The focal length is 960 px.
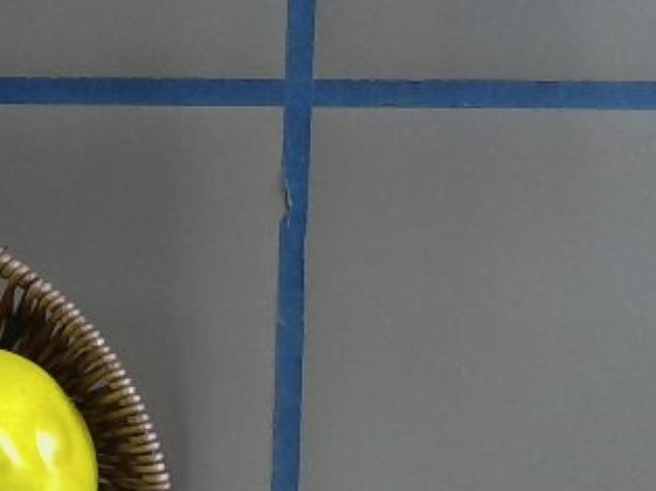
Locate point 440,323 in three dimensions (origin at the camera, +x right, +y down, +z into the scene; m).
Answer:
(0.040, 0.029, 0.357)

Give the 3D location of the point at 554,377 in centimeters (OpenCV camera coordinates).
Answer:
(8.1, 4.8, 35.8)

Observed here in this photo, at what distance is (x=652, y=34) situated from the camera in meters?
0.360

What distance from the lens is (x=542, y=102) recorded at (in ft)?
1.178

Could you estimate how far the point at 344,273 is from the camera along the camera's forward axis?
356 mm

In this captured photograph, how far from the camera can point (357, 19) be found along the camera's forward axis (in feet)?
1.173

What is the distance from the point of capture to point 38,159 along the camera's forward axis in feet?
1.155

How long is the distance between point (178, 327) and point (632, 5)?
0.649 ft

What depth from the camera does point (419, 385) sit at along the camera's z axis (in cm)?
35.6

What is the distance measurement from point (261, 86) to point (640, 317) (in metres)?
0.159

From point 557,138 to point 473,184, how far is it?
0.033m

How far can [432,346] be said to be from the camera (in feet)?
1.170

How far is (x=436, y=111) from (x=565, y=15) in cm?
5.6

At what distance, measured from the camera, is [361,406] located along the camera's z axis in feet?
1.166

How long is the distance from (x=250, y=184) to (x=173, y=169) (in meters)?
0.029

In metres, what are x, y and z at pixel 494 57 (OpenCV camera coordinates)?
(0.059, -0.067, 0.359)

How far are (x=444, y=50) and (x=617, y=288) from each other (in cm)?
10.5

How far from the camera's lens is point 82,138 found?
0.353 meters
